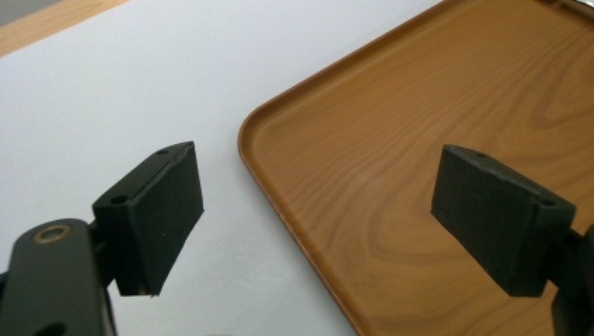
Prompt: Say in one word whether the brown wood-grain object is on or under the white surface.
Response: On

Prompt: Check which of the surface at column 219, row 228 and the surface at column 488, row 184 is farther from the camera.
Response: surface at column 219, row 228

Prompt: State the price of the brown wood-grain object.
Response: I can't tell its price from the photo.

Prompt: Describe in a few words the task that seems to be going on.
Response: Positioning the gripper over a tray

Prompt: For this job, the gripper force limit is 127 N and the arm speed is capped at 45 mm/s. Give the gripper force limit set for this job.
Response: The gripper force limit is 127 N.

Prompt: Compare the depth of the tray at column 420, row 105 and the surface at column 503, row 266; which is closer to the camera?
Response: surface at column 503, row 266

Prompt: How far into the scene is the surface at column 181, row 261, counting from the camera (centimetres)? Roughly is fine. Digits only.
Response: 19

